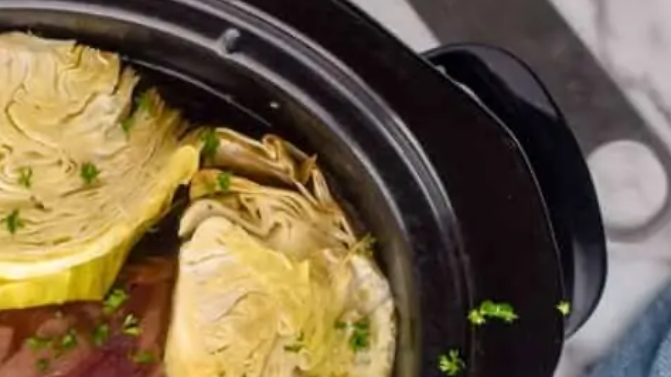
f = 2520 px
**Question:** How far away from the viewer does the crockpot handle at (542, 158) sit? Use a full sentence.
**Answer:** Along the camera's viewing axis, the crockpot handle at (542, 158) is 76 centimeters out.

